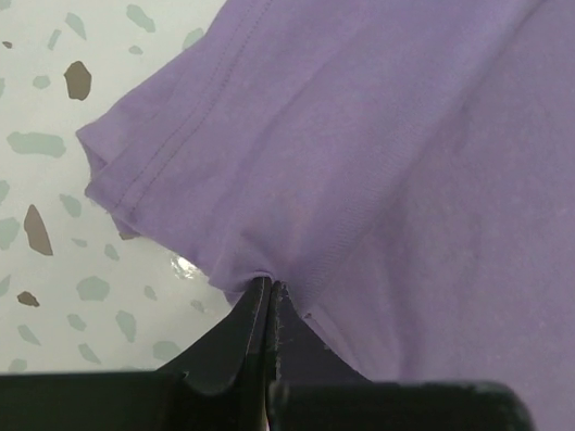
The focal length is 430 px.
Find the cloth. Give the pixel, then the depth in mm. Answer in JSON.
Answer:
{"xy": [299, 172], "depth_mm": 174}

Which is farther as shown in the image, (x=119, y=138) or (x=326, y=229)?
(x=119, y=138)

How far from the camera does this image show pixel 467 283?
0.631 ft

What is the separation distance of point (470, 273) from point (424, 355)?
0.044 meters

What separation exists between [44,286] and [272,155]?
0.141 meters

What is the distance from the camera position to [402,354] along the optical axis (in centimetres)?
19.6

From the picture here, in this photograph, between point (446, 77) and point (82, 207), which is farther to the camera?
point (82, 207)

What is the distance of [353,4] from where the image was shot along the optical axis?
0.186m

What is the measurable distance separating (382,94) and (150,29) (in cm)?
11.7

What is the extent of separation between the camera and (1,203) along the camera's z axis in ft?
0.724

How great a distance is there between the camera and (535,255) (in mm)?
189

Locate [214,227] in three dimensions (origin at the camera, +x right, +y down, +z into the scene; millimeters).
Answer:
(-32, 5, 190)

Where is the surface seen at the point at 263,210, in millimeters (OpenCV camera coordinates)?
(-10, -2, 175)

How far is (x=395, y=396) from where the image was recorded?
0.107 feet

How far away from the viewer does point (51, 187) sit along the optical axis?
0.711 ft

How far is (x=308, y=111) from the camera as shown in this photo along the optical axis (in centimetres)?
18.1

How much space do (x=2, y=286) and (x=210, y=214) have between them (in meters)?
0.125

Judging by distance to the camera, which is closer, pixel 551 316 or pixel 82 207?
pixel 551 316
